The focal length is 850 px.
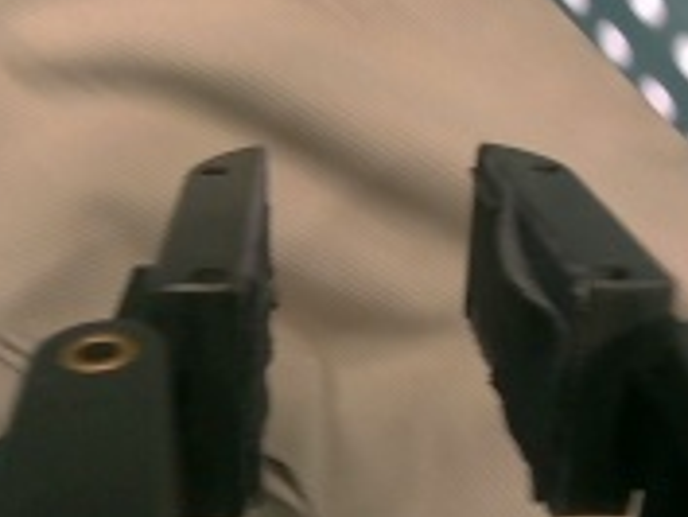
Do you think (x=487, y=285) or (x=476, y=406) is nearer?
(x=487, y=285)

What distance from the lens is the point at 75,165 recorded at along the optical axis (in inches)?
6.61

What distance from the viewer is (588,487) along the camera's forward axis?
8.4 cm

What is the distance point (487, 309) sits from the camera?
0.100 metres

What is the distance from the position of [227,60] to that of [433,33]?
0.150 feet

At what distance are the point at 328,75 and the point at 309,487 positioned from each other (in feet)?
0.270

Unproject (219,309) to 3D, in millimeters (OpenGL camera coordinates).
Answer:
(-12, -5, -80)

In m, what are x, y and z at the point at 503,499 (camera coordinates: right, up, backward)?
(0.030, -0.046, -0.163)

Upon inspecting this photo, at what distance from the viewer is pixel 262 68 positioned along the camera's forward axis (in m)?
0.172

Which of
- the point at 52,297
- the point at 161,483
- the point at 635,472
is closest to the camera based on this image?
the point at 161,483

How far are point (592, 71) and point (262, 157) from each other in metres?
0.099

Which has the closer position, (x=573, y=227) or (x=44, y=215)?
(x=573, y=227)

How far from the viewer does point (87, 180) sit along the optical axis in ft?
0.548

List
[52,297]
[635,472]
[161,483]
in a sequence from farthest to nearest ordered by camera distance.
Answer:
[52,297] → [635,472] → [161,483]

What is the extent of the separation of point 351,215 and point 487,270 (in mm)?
75

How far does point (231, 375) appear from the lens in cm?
8.1

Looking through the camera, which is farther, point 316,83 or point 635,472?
point 316,83

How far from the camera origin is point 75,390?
69 millimetres

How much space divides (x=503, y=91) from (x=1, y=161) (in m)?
0.105

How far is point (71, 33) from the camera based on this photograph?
17.4 cm

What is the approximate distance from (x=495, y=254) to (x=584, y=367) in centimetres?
2.0

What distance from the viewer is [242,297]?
0.080 meters

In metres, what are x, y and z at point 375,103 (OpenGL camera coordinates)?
(0.006, 0.032, -0.174)
